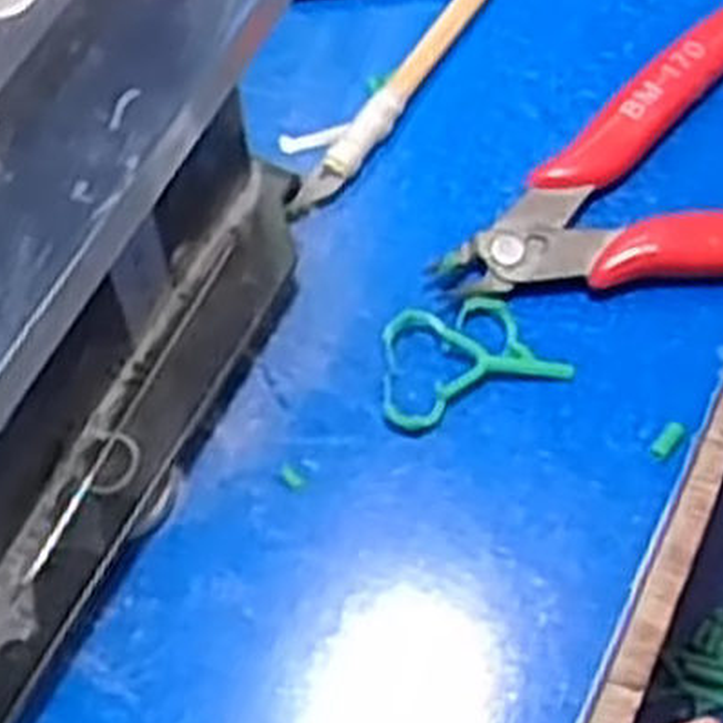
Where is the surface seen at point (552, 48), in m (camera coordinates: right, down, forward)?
(0.047, -0.078, 0.354)

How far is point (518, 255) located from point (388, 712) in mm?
102

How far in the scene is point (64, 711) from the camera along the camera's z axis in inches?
11.41

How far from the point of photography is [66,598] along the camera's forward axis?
28.3 cm

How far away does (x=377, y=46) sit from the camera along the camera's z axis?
356 mm

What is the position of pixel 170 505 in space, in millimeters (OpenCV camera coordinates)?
(-40, 30, 305)

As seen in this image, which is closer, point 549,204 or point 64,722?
point 64,722

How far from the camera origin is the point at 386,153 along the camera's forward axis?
34.1 centimetres

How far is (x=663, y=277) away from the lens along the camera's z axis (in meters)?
0.320

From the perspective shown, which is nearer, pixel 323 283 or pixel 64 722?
pixel 64 722

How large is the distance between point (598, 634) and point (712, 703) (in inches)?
6.03

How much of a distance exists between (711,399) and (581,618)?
5.7 centimetres

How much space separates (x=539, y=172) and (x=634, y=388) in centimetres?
5.6

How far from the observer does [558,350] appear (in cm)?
31.8

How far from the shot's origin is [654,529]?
0.302 metres

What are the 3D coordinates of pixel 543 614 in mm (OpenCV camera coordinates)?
(37, 51, 293)

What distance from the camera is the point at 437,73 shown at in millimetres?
349

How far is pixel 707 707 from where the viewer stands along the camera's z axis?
16.85 inches

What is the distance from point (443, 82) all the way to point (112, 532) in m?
0.136

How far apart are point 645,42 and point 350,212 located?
0.283ft

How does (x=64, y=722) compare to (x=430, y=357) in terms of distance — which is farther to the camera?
(x=430, y=357)
